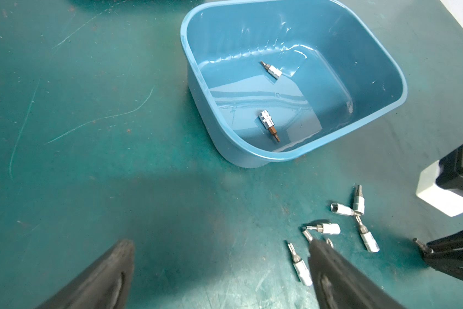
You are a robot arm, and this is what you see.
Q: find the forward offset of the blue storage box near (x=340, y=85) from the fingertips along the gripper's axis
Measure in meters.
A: 0.217 meters forward.
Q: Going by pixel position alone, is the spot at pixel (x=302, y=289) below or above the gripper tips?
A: The spot at pixel (x=302, y=289) appears below the gripper tips in the image.
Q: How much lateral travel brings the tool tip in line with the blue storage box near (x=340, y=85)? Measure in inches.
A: 6.9 inches right or so.
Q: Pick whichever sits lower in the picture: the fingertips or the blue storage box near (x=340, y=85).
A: In the picture, the fingertips appear lower than the blue storage box near (x=340, y=85).
